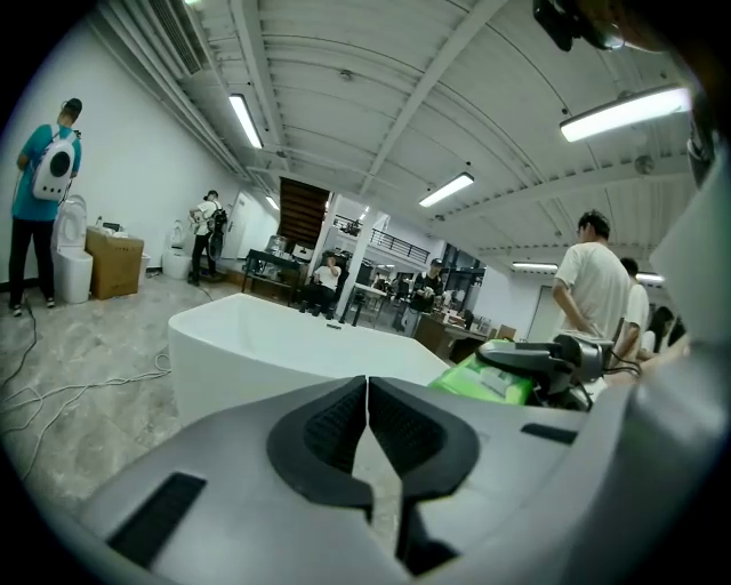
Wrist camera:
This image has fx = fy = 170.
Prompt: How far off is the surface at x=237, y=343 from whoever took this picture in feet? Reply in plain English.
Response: Estimated at 3.0 ft.

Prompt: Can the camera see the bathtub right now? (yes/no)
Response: Yes

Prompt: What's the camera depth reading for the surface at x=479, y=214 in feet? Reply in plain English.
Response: 9.1 ft or so.

